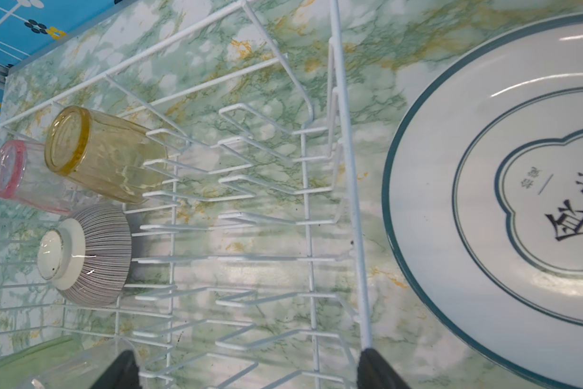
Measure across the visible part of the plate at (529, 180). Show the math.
True span ≈ 17.7 cm
Edge pixels: (529, 25), (529, 378)
Span in pixels = 378 - 25 = 353 px
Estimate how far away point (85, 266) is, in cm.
32.3
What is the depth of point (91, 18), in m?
0.576
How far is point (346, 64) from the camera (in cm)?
28.0
